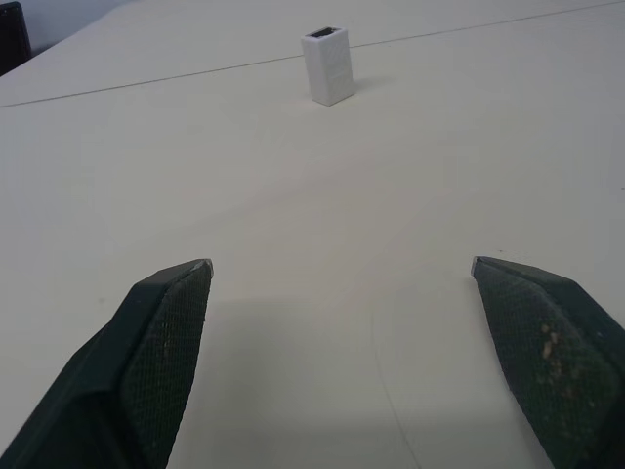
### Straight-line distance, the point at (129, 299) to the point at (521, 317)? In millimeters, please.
~77 millimeters

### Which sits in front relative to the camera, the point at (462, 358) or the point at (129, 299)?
The point at (129, 299)

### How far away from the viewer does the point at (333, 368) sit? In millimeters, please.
~103 millimeters

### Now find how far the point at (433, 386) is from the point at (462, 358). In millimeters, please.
~11 millimeters

